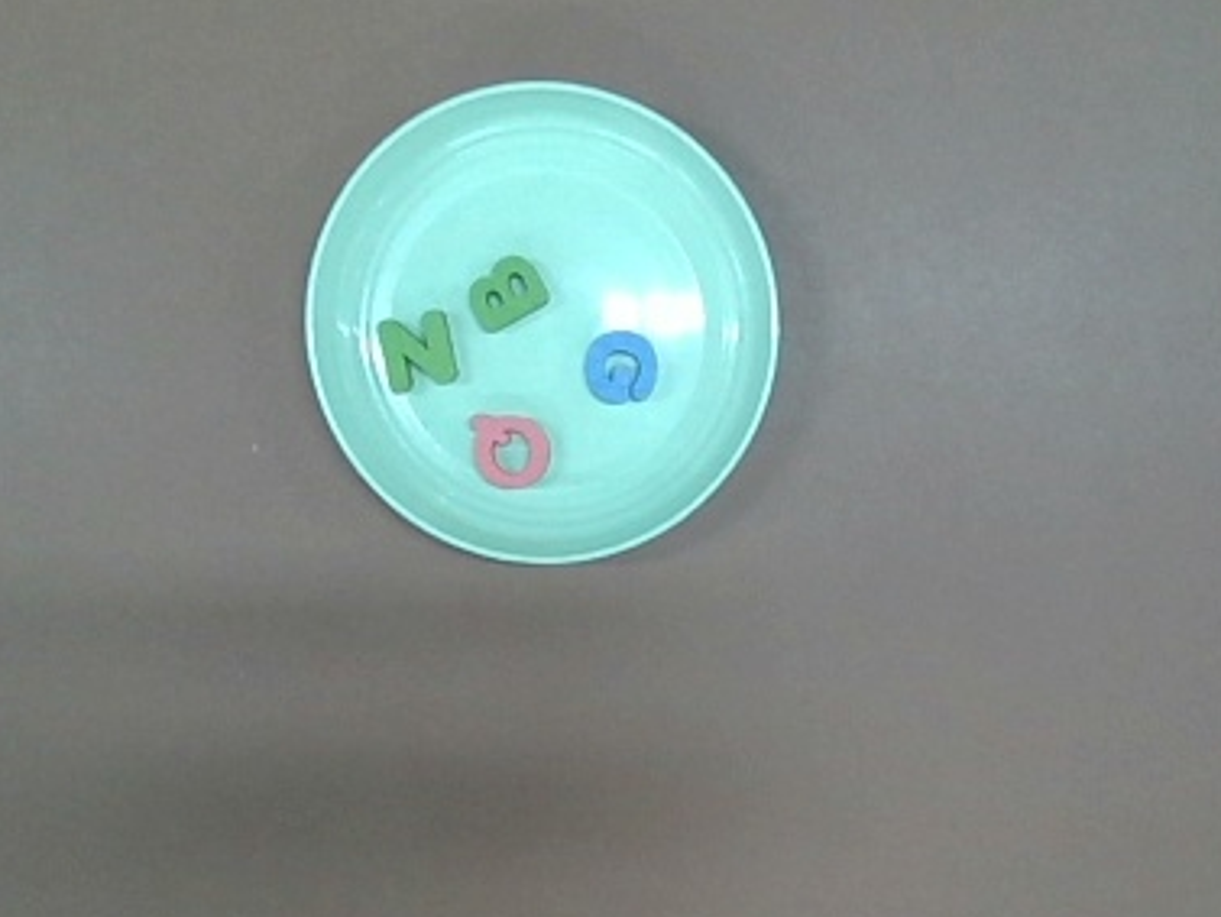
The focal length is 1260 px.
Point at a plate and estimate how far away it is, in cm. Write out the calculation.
Location: (542, 322)
Edges: (542, 82), (542, 562)
Apparent size = 562 - 82 = 480 px
Real size ≈ 19.8 cm
Distance = focal length · real size / apparent size = 1260 · 19.8 / 480 = 52.0 cm
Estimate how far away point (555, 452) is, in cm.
55.2
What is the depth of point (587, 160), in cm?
53.1
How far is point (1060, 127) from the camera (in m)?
0.53
